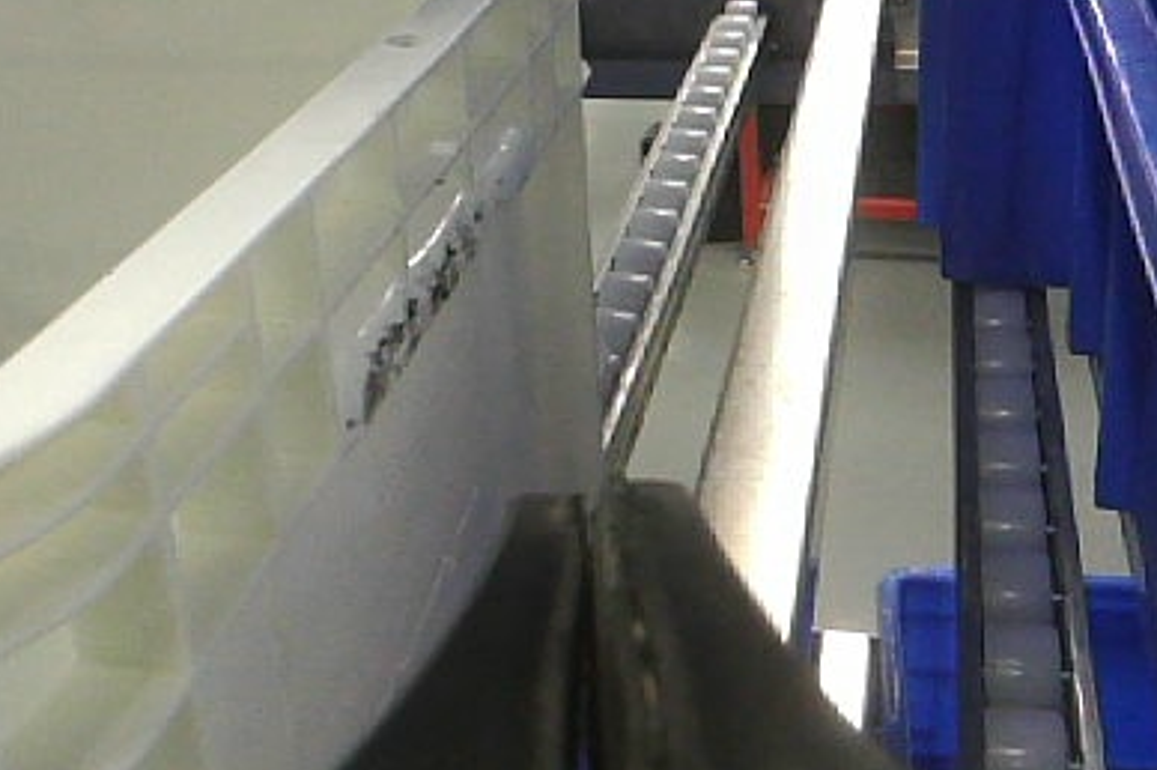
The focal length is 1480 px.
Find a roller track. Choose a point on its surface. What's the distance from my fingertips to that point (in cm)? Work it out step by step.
Where the fingertips would meet: at (598, 574), depth ~ 12.0 cm
Roller track: at (672, 186), depth ~ 79.1 cm
Forward = object depth - fingertip depth = 79.1 - 12.0 = 67.1 cm
Right of the fingertips ~ 4.0 cm
Down from the fingertips ~ -4.0 cm
Straight-line distance = sqrt(forward**2 + right**2 + down**2) = sqrt(67.1**2 + 4.0**2 + (-4.0)**2) = 67.3 cm
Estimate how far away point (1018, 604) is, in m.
0.47
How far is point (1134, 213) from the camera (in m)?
0.36
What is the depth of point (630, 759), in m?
0.10
